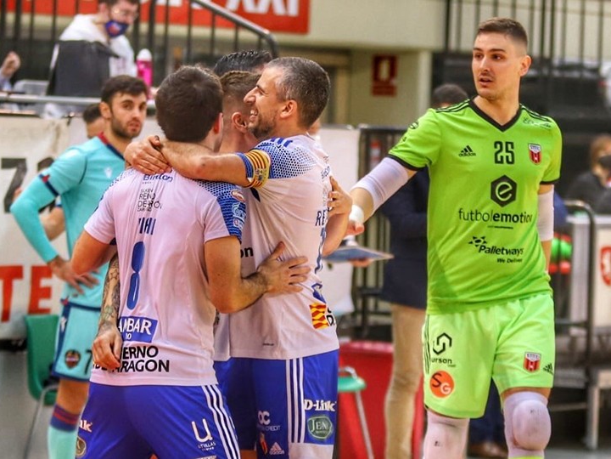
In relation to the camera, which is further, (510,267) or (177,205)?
(510,267)

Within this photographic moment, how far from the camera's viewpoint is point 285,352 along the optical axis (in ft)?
32.1

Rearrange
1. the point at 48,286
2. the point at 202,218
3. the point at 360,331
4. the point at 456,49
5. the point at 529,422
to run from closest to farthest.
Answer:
the point at 202,218 → the point at 529,422 → the point at 48,286 → the point at 360,331 → the point at 456,49

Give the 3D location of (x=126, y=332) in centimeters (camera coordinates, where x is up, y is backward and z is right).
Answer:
(-34, -900, -59)

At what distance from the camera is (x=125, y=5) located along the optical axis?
19589 mm

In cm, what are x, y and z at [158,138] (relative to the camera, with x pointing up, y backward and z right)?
(30, -920, -50)

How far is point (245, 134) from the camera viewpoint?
10.3m

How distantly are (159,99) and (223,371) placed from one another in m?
1.31

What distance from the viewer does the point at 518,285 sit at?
39.2 ft

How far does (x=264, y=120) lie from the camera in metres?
9.87

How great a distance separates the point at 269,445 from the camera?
384 inches

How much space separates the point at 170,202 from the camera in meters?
8.96

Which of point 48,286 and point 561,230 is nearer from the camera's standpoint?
point 48,286

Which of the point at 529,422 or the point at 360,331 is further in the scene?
the point at 360,331

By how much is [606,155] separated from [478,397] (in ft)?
45.0

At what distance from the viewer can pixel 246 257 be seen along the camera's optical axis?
974 centimetres

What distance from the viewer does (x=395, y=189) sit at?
11939mm

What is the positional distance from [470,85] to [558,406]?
465 inches

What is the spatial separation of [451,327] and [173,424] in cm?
341

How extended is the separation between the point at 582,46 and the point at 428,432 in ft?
67.7

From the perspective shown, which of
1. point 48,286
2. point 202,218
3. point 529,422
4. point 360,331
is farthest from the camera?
point 360,331

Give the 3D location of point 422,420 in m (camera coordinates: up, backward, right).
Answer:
(-1.20, -17.13, 0.73)

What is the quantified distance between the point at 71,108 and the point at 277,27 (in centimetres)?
1401
